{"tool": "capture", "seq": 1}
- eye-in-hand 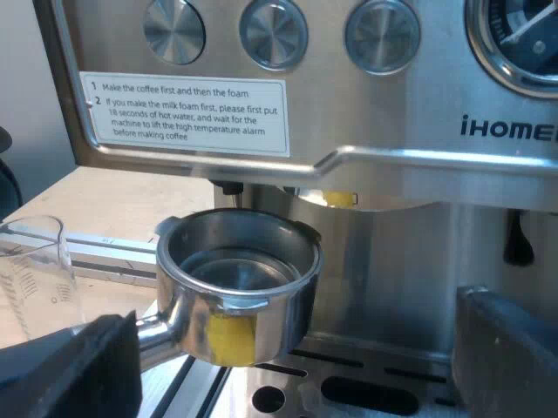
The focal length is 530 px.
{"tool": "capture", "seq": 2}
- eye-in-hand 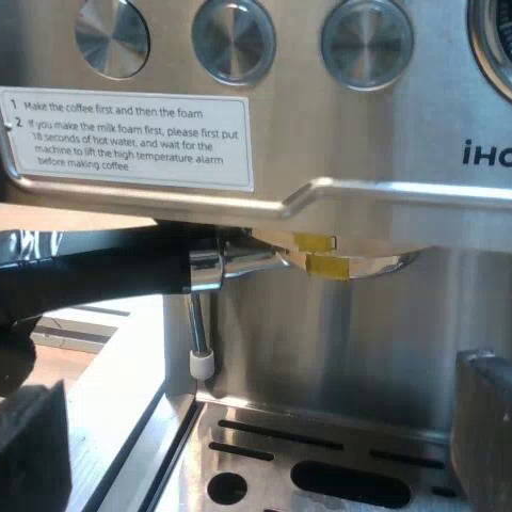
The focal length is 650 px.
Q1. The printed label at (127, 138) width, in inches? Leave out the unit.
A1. 1.0

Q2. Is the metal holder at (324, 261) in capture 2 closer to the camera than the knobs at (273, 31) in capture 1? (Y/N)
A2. N

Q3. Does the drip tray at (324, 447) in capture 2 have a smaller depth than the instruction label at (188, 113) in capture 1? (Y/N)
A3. N

